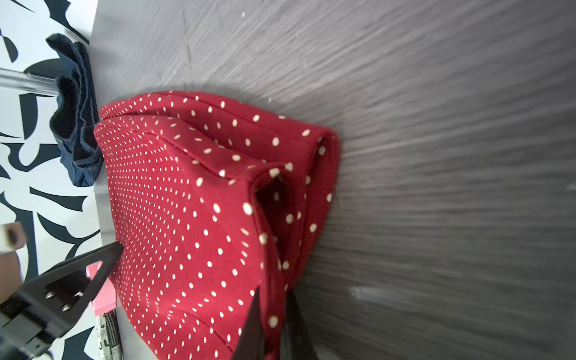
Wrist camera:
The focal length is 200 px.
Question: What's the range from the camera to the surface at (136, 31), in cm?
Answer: Somewhere near 21.3 centimetres.

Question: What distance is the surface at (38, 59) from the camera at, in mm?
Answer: It's about 468 millimetres away.

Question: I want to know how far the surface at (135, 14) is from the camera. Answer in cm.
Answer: The camera is 21.1 centimetres from the surface at (135, 14).

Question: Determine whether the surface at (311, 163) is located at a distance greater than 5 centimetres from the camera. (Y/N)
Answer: Y.

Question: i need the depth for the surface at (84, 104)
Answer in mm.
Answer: It's about 393 millimetres away.

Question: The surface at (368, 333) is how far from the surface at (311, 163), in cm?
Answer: Roughly 6.3 centimetres.

